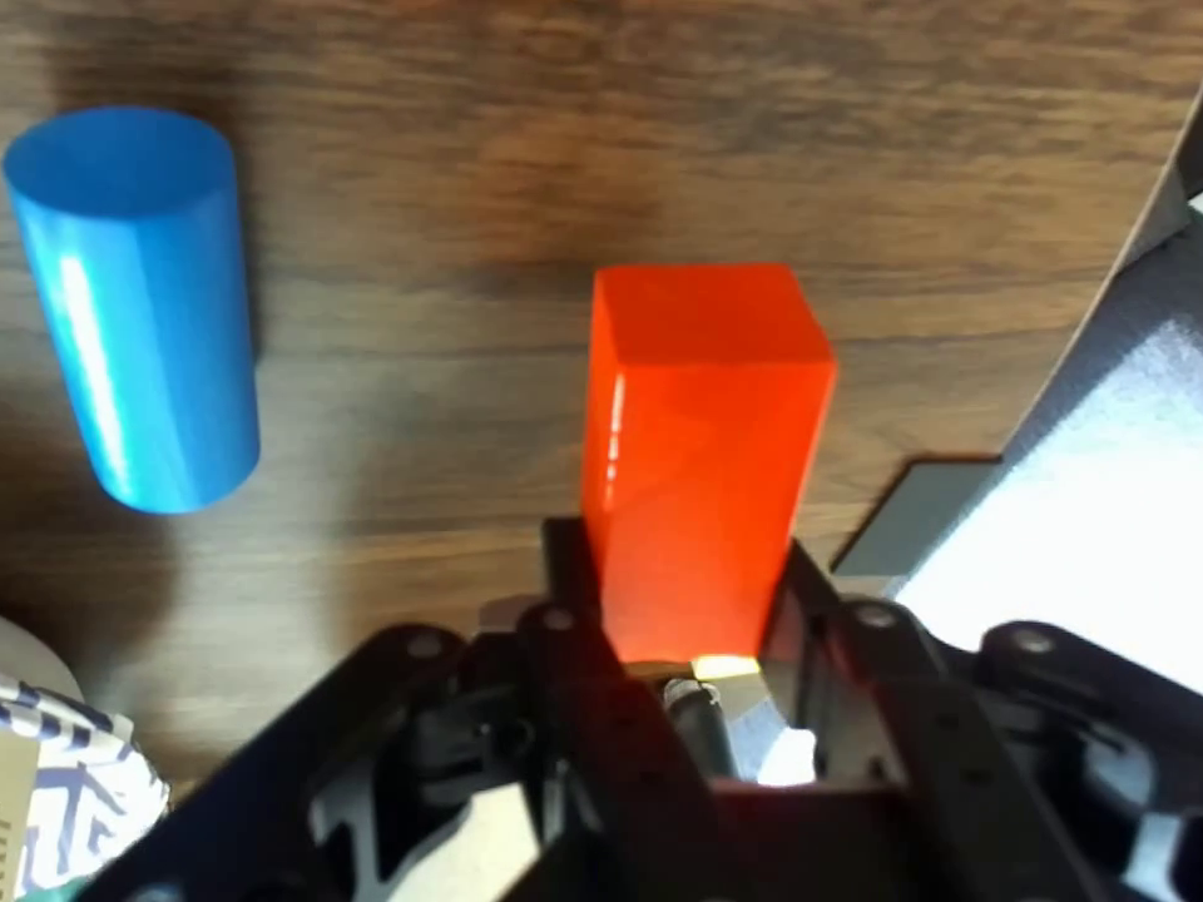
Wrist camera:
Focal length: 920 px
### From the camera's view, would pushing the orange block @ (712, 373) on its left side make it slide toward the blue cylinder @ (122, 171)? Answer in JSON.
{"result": "no"}

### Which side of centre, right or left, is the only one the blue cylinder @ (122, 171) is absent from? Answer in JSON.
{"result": "right"}

